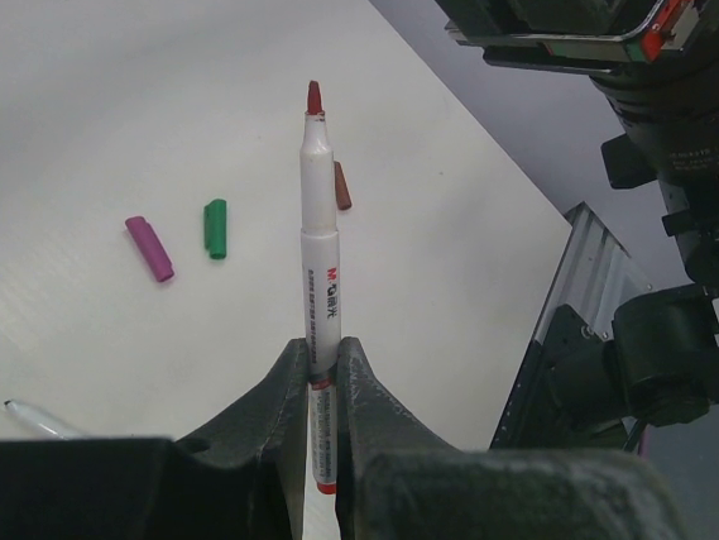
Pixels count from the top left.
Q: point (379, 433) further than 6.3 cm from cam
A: yes
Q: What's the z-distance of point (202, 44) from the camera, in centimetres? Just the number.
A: 39.6
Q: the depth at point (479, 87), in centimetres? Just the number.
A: 62.0
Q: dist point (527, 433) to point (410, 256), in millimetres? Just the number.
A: 174
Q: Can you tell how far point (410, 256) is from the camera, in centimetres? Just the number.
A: 42.6
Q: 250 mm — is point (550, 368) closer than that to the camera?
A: no
